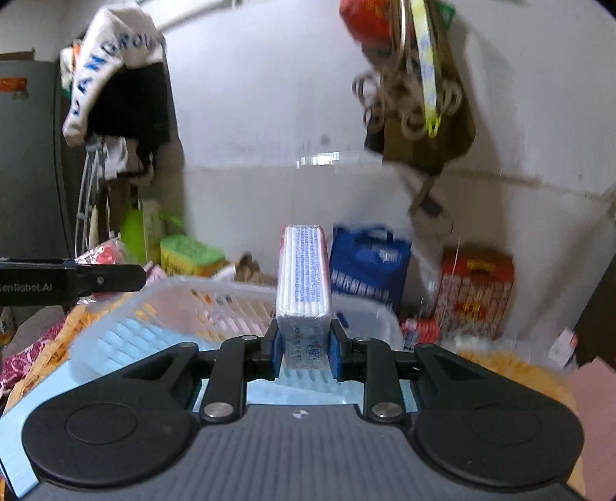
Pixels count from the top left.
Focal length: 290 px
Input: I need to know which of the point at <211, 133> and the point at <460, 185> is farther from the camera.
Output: the point at <211, 133>
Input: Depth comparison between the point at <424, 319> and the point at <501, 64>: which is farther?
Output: the point at <424, 319>
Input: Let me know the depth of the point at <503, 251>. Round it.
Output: about 80 cm
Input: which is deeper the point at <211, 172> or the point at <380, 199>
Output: the point at <211, 172>
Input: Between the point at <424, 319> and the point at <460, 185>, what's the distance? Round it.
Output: about 47 cm
